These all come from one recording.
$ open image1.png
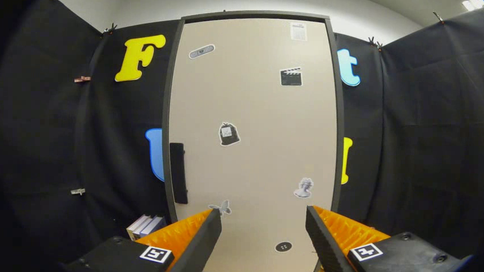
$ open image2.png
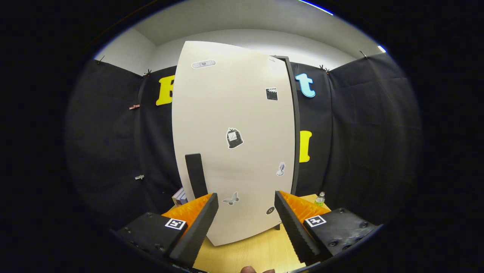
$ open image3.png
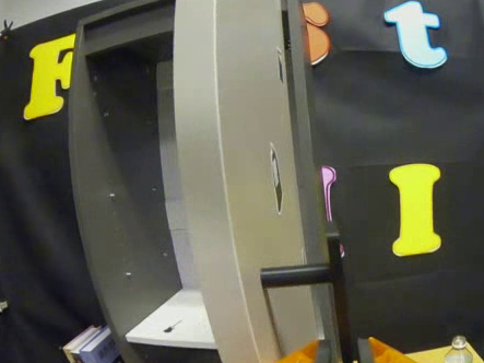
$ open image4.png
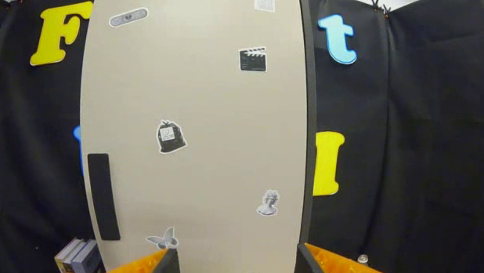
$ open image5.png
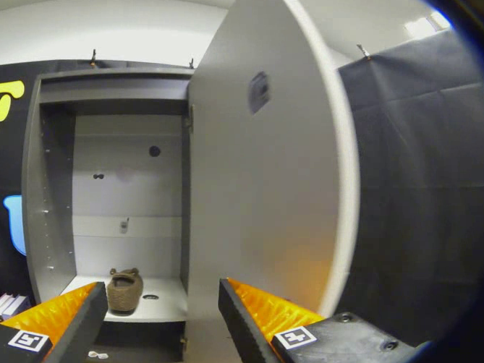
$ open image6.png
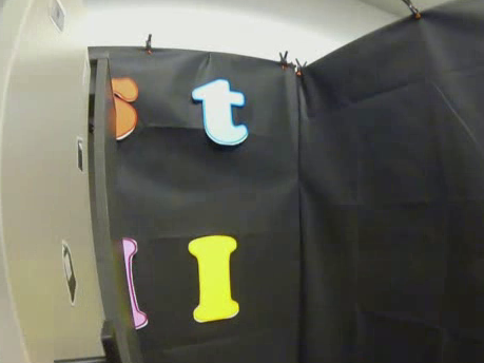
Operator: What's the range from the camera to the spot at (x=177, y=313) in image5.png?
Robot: 47.8 cm
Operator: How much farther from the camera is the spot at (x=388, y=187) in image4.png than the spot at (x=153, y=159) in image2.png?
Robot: 27.3 cm
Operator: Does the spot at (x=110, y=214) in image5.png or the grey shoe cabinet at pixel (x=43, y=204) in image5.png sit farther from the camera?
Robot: the spot at (x=110, y=214) in image5.png
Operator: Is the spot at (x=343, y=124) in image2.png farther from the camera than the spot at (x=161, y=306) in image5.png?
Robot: yes
